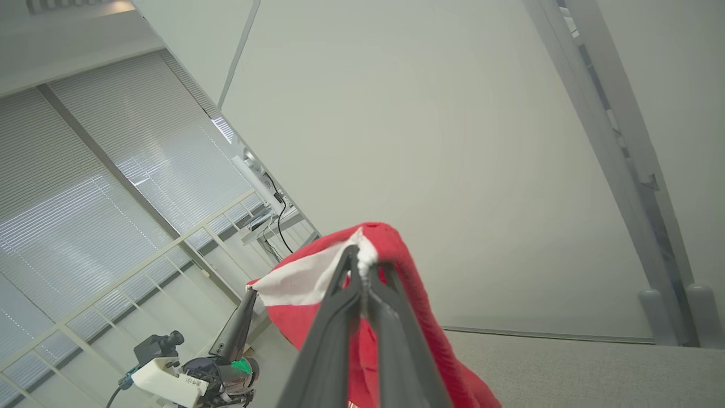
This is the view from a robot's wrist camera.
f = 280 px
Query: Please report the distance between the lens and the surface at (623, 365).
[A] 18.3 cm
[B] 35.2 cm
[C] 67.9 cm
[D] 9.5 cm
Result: [B]
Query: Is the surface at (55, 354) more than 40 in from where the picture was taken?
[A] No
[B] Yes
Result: [B]
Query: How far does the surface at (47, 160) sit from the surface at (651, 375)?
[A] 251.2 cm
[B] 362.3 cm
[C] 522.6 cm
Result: [A]
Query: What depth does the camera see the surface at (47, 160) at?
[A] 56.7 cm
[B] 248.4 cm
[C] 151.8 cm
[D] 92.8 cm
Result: [C]
